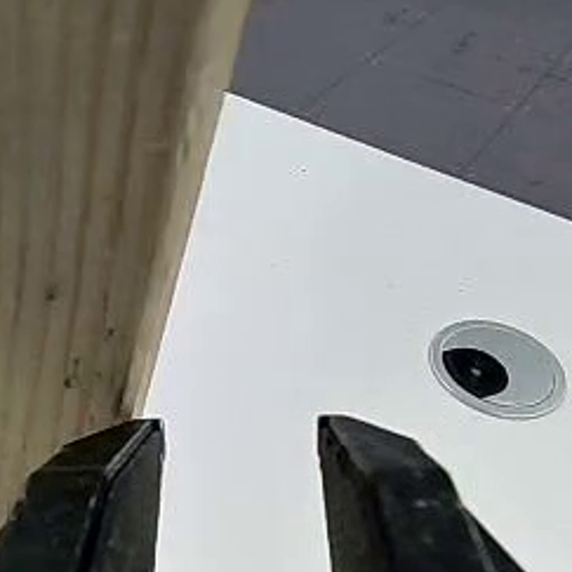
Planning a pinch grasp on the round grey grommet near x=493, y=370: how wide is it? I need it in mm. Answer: 59 mm.
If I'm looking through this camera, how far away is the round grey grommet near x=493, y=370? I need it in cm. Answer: 31.0 cm.
